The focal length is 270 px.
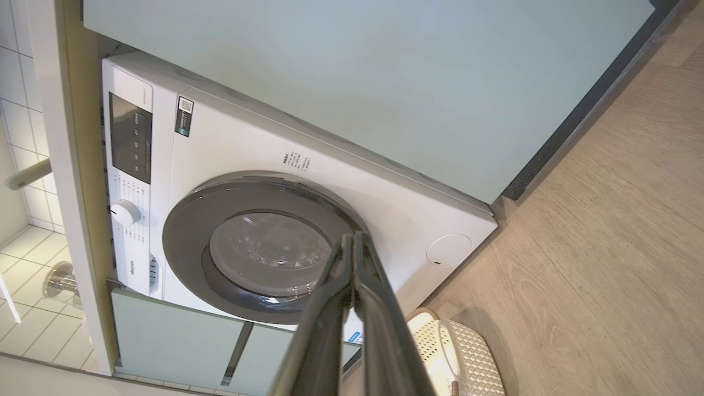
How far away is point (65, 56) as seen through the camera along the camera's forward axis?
14.98 inches

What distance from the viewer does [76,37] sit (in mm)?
385

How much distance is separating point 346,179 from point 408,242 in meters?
0.232

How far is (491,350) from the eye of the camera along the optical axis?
1.834 feet

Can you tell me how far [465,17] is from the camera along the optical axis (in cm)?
39.9

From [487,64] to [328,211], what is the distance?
382 millimetres

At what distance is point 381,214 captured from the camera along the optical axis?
0.589 meters

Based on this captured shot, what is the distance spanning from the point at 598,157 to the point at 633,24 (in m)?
0.228

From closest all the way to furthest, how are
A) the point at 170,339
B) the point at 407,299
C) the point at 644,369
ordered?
1. the point at 644,369
2. the point at 407,299
3. the point at 170,339

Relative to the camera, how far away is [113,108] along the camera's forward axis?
45.2 centimetres

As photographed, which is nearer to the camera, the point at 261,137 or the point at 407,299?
the point at 261,137

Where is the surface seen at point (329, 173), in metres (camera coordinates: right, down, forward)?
(-0.042, -0.048, 0.524)

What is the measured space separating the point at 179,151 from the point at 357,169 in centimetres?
33.3

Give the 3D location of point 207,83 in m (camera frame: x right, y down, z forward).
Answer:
(-0.247, -0.197, 0.452)

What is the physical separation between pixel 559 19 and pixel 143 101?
69.5cm

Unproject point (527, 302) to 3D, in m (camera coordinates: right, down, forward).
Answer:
(0.351, 0.208, 0.525)

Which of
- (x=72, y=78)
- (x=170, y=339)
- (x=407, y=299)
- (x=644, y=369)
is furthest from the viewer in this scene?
(x=170, y=339)

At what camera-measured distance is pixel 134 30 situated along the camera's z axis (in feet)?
1.265

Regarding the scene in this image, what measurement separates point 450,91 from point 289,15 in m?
0.286

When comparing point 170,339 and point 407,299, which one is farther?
point 170,339

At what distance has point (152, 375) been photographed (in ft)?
3.350

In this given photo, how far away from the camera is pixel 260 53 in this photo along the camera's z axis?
1.351 feet
